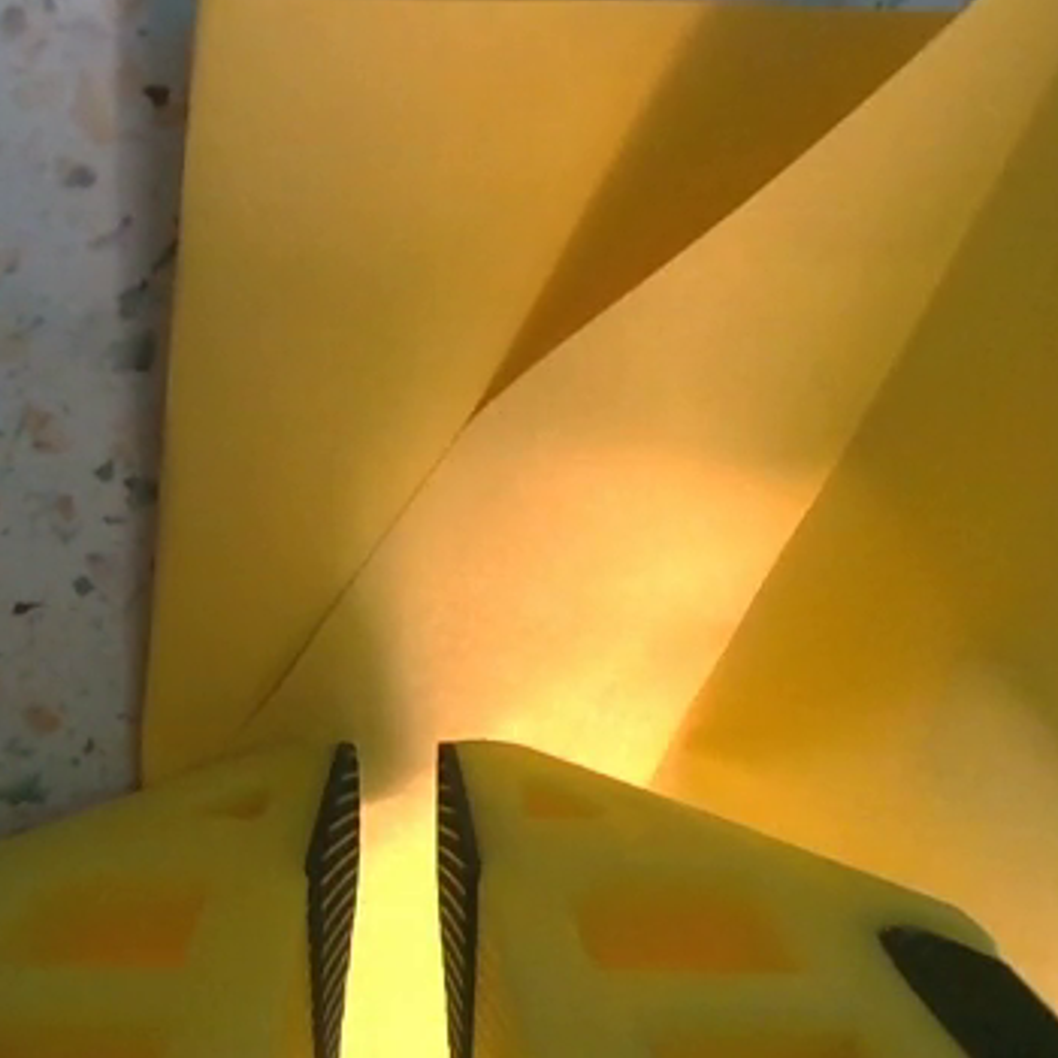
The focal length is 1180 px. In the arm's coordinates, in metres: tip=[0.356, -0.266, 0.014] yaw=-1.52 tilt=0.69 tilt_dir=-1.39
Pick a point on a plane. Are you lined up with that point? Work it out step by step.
Plane: pixel (621, 545)
Where the gripper would land if it went straight down: (377, 779)
Offset right in the image ≈ 0.023 m
Offset up in the image ≈ 0.015 m
Image right, in the arm's axes = (cos(yaw), sin(yaw)) = (cos(-1.52), sin(-1.52)) = (0.051, -0.999)
Image up, in the arm's axes = (-sin(yaw), cos(yaw)) = (0.999, 0.051)
Move = offset right × image right + offset up × image up = 0.023 × (0.051, -0.999) + 0.015 × (0.999, 0.051) = (0.016, -0.022) m
New position = tip + move = (0.356, -0.266) + (0.016, -0.022) = (0.372, -0.288) m
Length of the move = √(0.016² + (-0.022)²) = 0.027 m
Lined up (within 0.02 m)? 0.027 ≥ 0.02, so no
